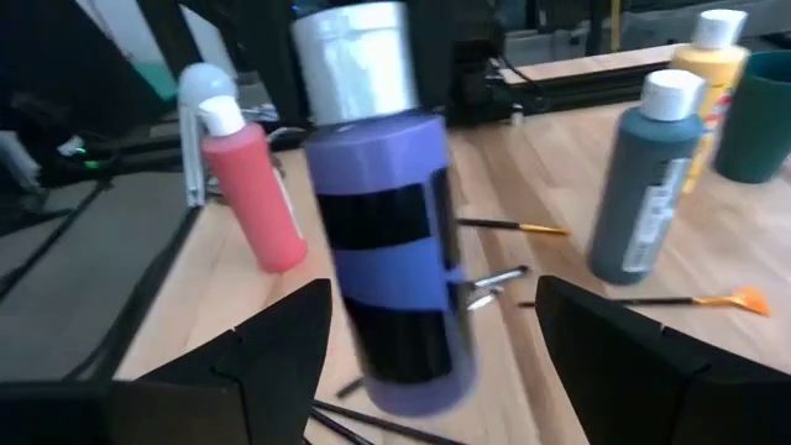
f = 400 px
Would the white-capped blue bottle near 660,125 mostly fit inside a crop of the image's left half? no
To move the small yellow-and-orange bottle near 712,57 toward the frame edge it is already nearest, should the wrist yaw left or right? left
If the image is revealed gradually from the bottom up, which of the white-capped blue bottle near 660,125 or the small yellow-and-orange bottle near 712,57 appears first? the white-capped blue bottle
